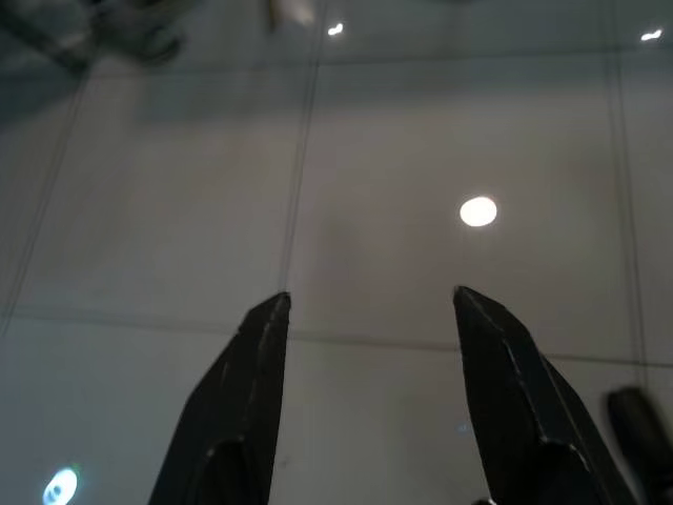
What's the camera's distance to the spot at 223,113 in cm? No need to be exact. Return JSON.
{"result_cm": 94}
What's the camera's distance to the spot at 337,107 in cm? No need to be exact. Return JSON.
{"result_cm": 89}
What's the camera's distance to the spot at 220,77 in cm? No need to be exact. Return JSON.
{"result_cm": 98}
What's the camera's distance to the spot at 185,156 in cm? No need to be exact. Return JSON.
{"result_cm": 92}
What's the camera's distance to the spot at 202,253 in cm? No need to be exact. Return JSON.
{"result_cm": 84}
What's the camera's distance to the spot at 58,310 in cm? No need to be exact. Return JSON.
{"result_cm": 86}
what depth is the spot at 273,88 at
(in cm) No need to be exact. Return JSON.
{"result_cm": 94}
If I drew a straight line from the spot at 337,107 to the spot at 273,88, how long would it be in cm? No need to be exact. Return JSON.
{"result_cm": 15}
